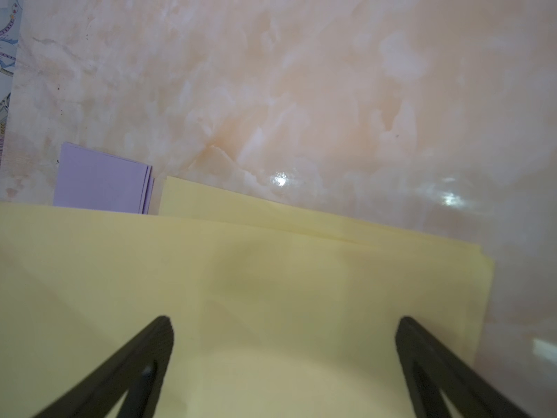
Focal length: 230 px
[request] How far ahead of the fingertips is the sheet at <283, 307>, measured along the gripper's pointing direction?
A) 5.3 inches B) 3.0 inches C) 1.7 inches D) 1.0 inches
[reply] D
